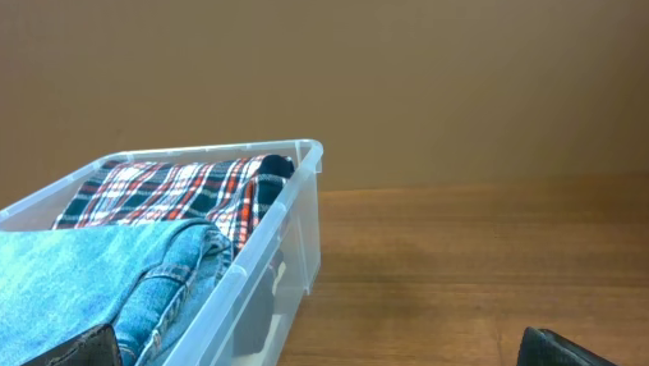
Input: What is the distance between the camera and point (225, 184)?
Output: Approximately 15.2 in
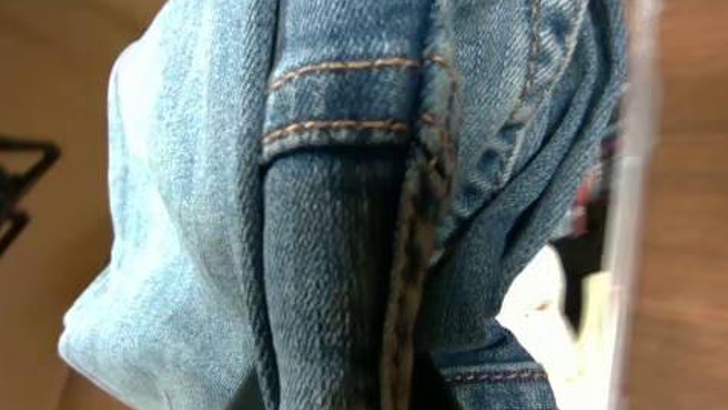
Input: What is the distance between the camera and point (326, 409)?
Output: Approximately 2.5 in
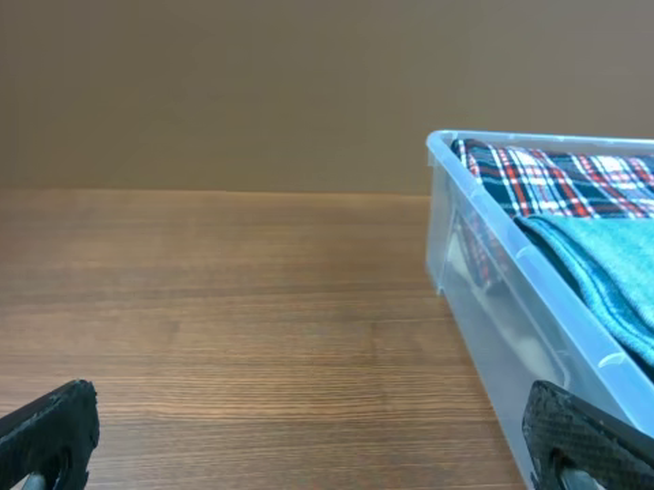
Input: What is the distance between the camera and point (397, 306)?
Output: Approximately 16.3 in
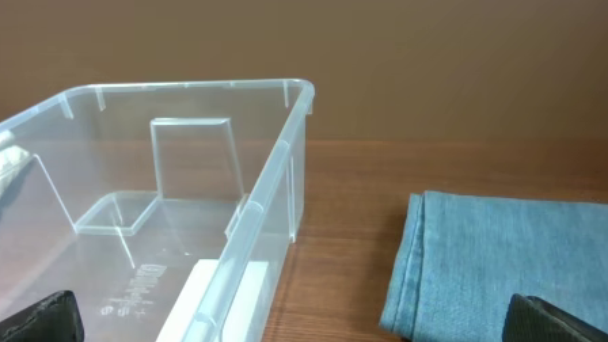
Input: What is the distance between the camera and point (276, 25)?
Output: Approximately 22.3 in
